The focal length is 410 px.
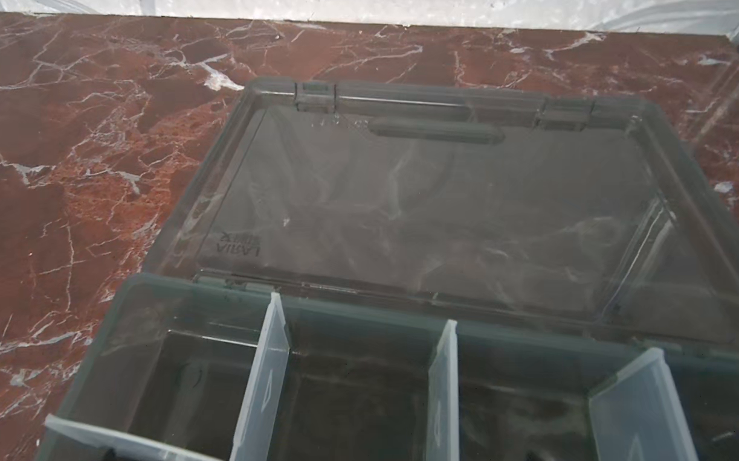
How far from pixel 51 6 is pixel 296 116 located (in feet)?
1.268

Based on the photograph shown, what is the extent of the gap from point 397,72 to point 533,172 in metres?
0.143

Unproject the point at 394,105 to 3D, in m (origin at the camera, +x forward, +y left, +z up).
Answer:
(0.323, -0.017, 0.091)

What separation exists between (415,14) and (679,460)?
1.324 feet

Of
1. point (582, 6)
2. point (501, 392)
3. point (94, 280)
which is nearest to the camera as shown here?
point (501, 392)

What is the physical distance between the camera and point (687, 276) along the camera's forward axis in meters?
0.252

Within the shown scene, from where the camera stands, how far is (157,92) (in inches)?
13.28

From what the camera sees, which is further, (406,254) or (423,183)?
(423,183)

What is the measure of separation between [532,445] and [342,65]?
0.302 m

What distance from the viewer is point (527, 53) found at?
38.3 centimetres

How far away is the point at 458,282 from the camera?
0.243m

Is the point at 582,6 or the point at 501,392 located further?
the point at 582,6

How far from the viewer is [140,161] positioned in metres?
0.290

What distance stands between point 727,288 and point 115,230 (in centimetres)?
35.3

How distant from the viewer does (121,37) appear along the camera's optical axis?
38.6 centimetres

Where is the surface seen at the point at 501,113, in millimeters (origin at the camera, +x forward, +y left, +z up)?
(326, -98, 83)

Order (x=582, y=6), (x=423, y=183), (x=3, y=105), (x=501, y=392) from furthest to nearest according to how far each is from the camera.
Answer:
(x=582, y=6), (x=3, y=105), (x=423, y=183), (x=501, y=392)

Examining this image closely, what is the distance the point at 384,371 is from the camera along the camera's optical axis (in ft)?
0.675

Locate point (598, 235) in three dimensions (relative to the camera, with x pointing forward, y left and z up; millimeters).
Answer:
(268, -137, -3)

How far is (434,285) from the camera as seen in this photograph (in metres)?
0.240

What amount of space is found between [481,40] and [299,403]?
34.1 cm

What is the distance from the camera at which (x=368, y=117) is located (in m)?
0.318

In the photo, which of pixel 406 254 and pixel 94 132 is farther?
pixel 94 132
